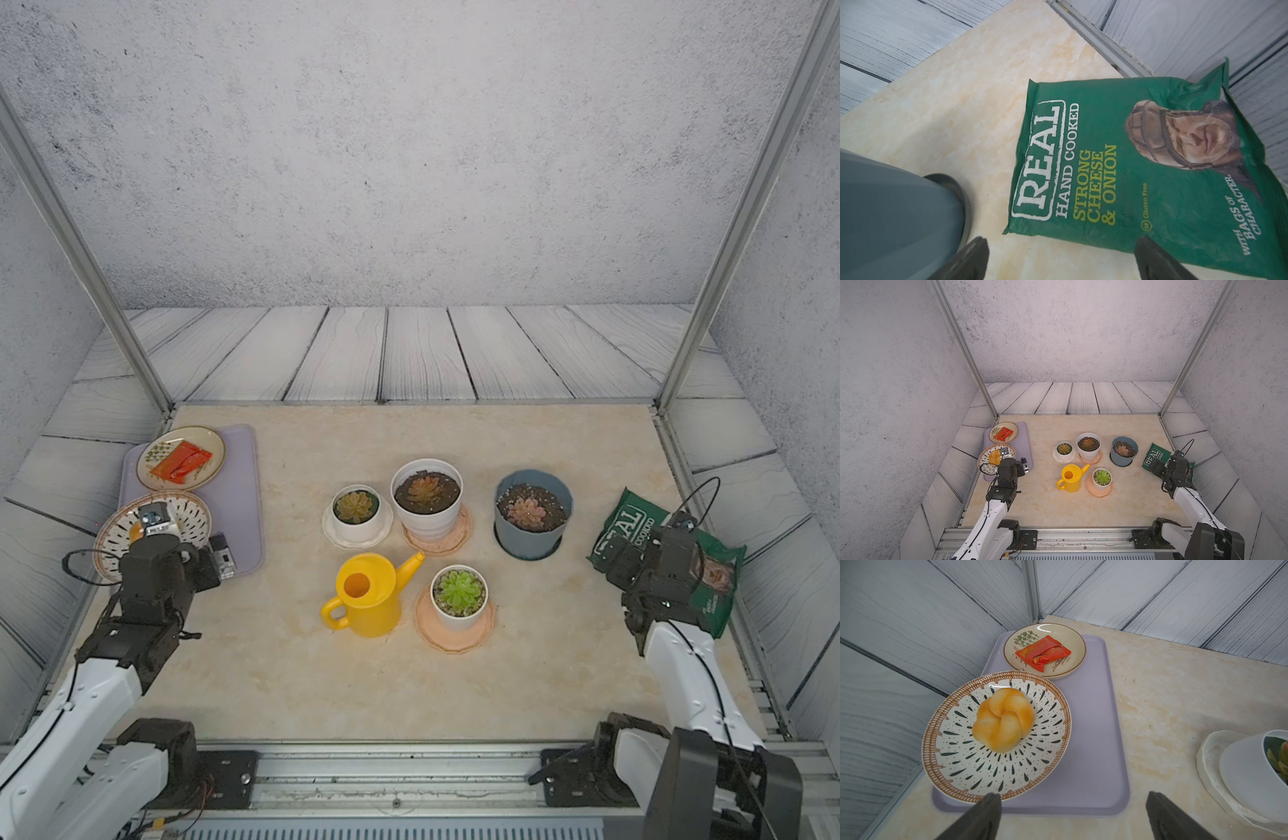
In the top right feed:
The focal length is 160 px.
From where the picture was taken, the green crisp bag located at (1130, 158) is about 0.152 meters away.
From the lens, point (1048, 196) is about 0.159 meters away.
Depth-wise, of point (1233, 177) and the grey pot located at (888, 213), the nearer is the grey pot located at (888, 213).
Judging by eye, point (1221, 191) is 0.137 meters from the camera.
From the lens, point (1188, 263) is about 0.128 meters away.
Depth-wise, of point (1077, 66) and point (932, 255), the nearer is point (932, 255).
